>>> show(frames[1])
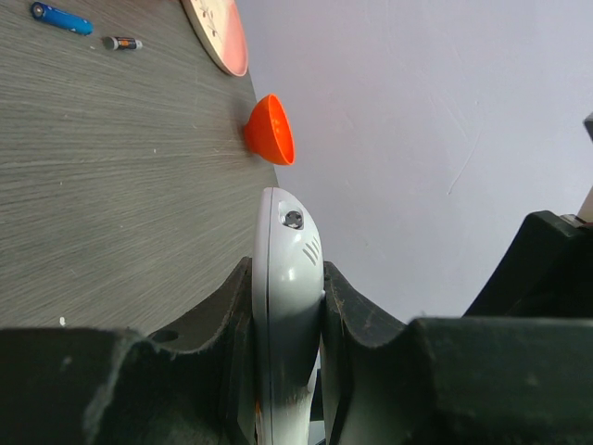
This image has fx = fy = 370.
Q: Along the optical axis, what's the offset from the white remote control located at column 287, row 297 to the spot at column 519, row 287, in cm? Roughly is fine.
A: Roughly 7cm
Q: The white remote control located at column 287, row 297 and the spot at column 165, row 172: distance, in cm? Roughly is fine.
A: Roughly 28cm
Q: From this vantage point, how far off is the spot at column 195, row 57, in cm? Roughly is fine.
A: Roughly 45cm
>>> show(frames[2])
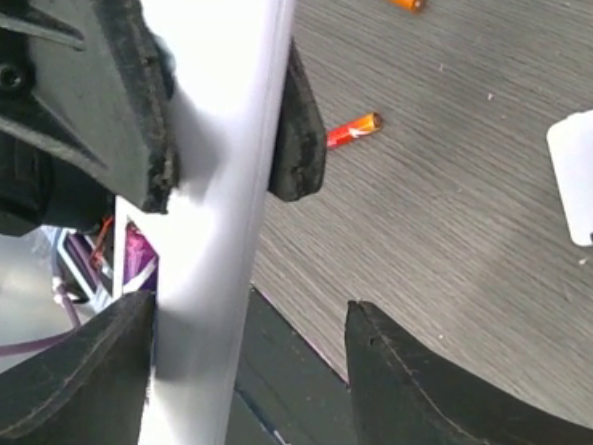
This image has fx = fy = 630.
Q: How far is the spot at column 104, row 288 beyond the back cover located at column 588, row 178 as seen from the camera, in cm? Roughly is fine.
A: Roughly 24cm
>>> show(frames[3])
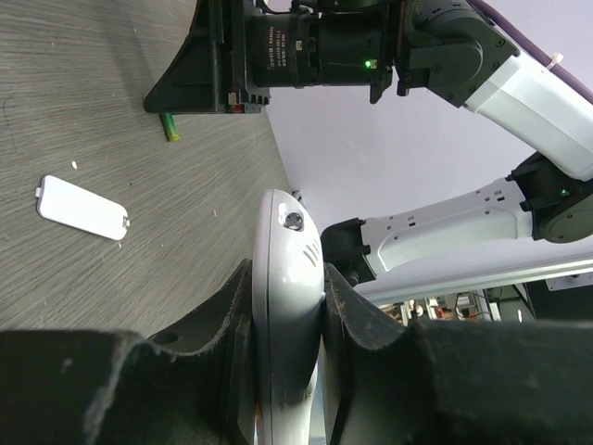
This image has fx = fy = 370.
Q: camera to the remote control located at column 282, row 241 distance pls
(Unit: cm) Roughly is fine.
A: Roughly 9cm
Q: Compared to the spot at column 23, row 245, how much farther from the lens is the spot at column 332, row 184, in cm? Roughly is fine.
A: Roughly 59cm
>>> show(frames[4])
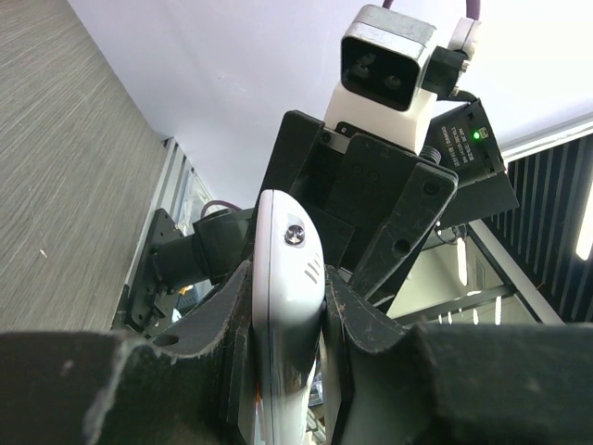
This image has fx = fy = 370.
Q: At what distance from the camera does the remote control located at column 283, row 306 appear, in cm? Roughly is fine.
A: Roughly 9cm
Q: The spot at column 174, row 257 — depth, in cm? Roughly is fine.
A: Roughly 45cm
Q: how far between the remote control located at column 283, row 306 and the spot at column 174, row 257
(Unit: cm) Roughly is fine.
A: Roughly 39cm
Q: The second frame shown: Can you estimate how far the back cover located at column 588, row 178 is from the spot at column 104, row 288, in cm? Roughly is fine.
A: Roughly 39cm
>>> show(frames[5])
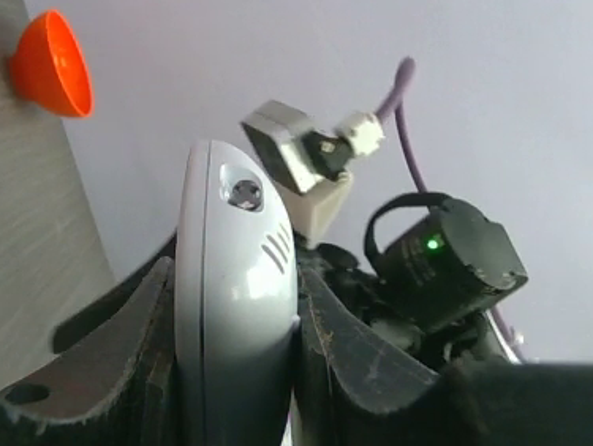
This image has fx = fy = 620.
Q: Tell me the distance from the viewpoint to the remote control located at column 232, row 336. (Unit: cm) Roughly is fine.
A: Roughly 9cm
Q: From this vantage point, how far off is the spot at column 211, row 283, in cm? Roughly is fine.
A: Roughly 9cm
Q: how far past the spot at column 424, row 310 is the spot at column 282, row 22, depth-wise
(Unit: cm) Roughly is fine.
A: Roughly 42cm
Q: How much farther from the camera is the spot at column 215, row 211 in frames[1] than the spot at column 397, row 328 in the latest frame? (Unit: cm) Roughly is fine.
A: 7cm
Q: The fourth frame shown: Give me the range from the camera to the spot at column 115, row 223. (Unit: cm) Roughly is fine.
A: Roughly 43cm
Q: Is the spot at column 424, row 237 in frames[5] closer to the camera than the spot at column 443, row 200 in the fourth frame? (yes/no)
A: No
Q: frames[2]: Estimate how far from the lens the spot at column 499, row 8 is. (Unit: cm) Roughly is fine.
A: Roughly 33cm
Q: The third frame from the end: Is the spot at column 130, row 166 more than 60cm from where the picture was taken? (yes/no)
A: No
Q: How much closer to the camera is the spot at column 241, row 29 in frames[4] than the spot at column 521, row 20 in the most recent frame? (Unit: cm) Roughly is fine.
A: 21cm
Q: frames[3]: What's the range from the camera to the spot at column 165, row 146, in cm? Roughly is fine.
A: Roughly 34cm
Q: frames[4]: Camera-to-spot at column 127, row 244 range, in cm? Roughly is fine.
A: Roughly 44cm
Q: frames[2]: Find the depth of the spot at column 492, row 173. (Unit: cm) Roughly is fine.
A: Roughly 32cm
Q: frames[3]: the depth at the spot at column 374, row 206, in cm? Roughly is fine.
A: Roughly 80cm
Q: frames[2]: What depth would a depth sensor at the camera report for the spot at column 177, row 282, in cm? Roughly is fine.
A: Roughly 13cm
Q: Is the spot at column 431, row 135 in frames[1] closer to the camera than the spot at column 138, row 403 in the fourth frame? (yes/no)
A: No
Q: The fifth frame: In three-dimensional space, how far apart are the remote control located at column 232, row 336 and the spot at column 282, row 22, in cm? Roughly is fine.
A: Roughly 72cm
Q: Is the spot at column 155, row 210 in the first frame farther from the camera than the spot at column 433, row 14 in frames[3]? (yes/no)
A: Yes
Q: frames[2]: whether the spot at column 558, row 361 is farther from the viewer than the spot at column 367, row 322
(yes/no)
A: Yes
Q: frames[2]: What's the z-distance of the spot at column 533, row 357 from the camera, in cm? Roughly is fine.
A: Roughly 29cm
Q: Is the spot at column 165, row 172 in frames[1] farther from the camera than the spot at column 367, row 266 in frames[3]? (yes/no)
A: No
